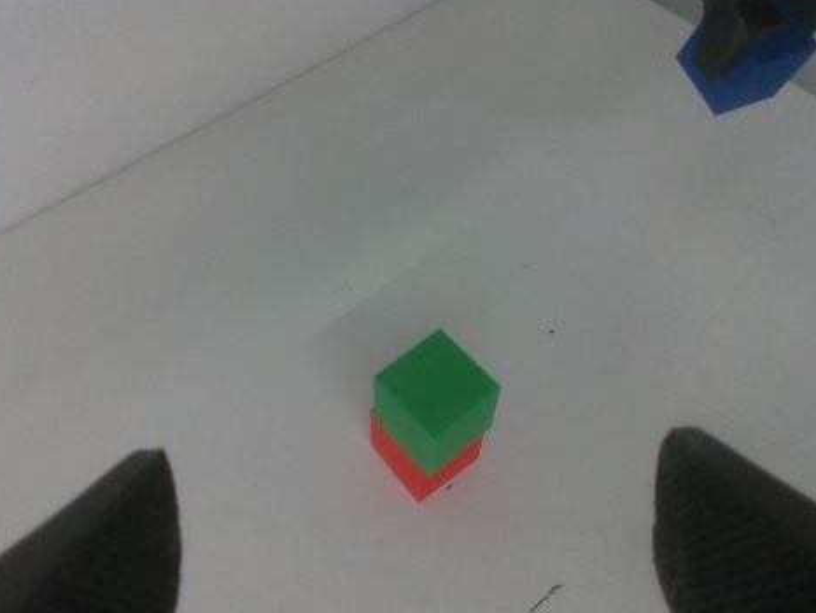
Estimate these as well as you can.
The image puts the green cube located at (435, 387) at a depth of 16.9 inches.
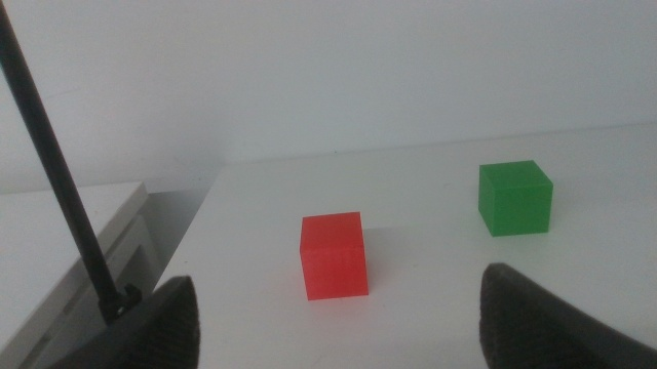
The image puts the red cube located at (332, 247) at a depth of 14.3 inches.
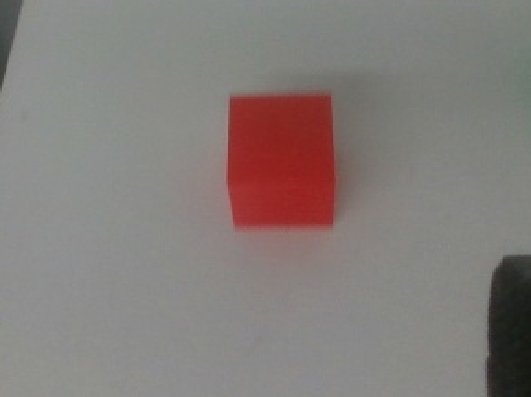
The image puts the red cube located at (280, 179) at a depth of 15.0 inches.
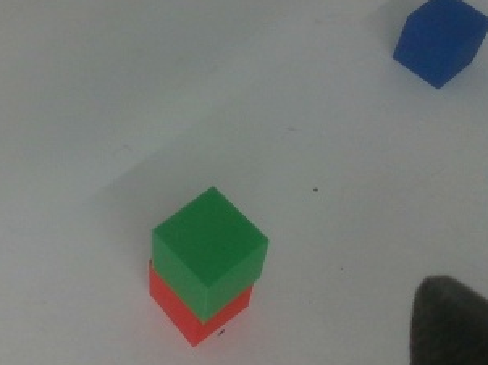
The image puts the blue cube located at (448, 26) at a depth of 24.0 inches.
